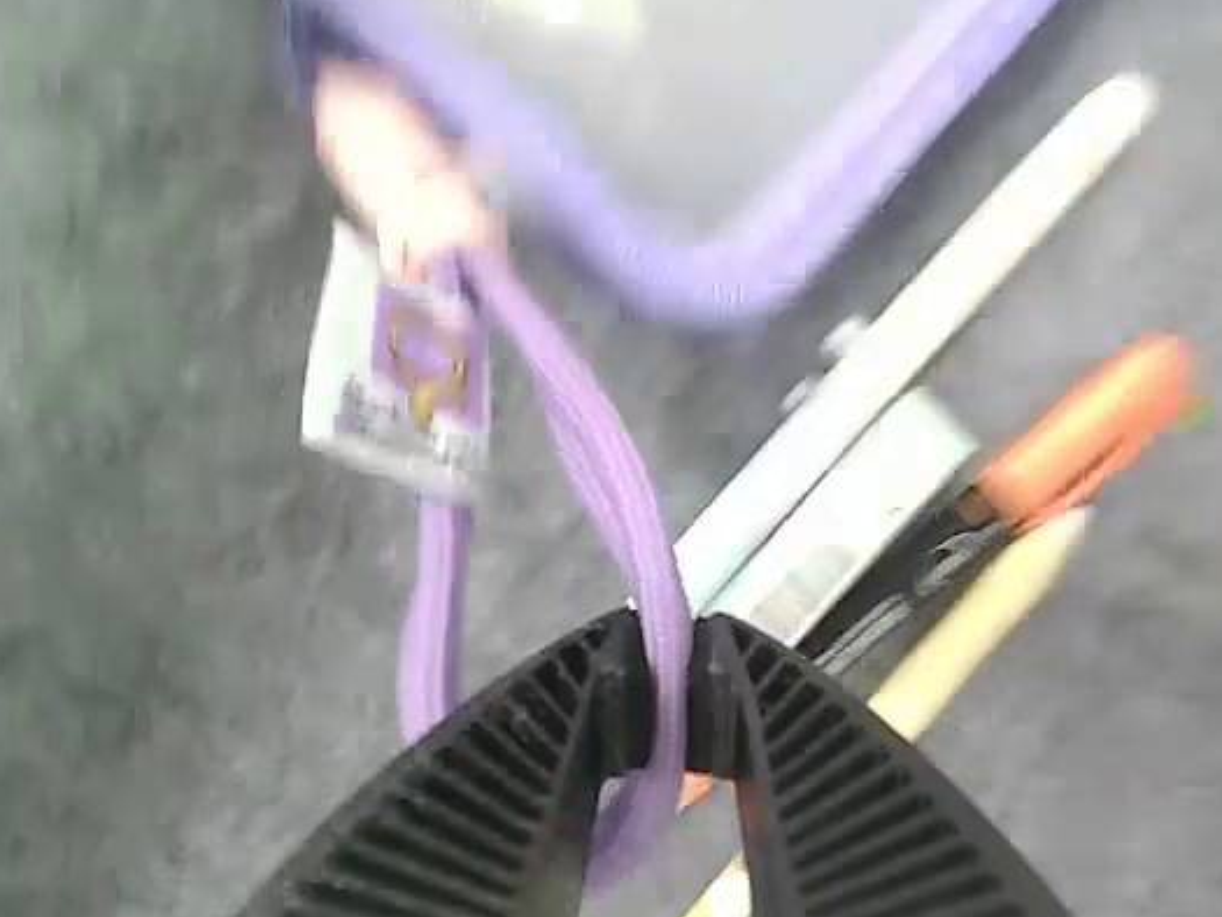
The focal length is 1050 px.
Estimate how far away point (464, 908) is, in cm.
8.4
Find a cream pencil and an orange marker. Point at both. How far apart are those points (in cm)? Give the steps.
Cream pencil: pixel (976, 610), depth ≈ 20.0 cm
Orange marker: pixel (1081, 429), depth ≈ 19.8 cm
Difference across the image ≈ 3.9 cm
Depth difference = 20.0 - 19.8 = 0.2 cm
Straight-line distance = sqrt(difference across the image^2 + depth difference^2) = sqrt(3.9^2 + 0.2^2) = 3.9 cm
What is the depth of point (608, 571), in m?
0.20
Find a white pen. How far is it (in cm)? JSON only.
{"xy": [964, 261], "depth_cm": 19.7}
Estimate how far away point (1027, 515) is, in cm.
19.8
